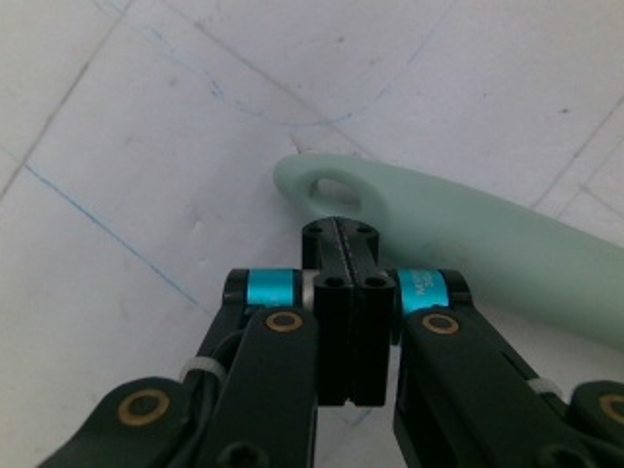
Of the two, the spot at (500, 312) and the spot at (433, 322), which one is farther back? spot at (500, 312)
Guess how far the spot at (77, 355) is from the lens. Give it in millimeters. 126
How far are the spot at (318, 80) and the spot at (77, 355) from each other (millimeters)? 110
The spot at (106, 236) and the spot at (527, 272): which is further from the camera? spot at (106, 236)
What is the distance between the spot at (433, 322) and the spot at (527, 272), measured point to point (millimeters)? 39
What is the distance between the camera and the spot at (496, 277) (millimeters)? 96
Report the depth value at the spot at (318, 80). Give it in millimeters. 119
